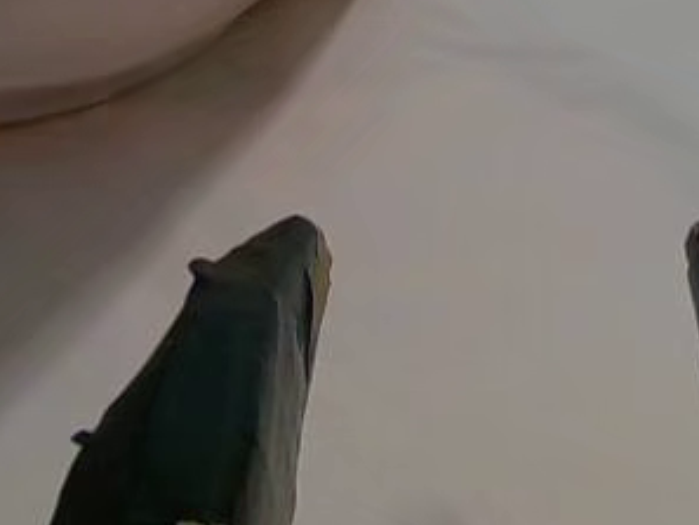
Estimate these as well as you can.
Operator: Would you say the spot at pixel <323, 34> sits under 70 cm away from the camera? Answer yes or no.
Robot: Yes.
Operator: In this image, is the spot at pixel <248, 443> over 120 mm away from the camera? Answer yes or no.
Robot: No.
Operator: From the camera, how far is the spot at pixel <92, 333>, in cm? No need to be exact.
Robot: 26 cm.
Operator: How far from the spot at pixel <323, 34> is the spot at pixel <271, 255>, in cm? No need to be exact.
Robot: 26 cm.
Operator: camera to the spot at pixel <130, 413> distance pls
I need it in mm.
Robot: 74 mm.
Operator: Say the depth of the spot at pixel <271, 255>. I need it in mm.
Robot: 92 mm.
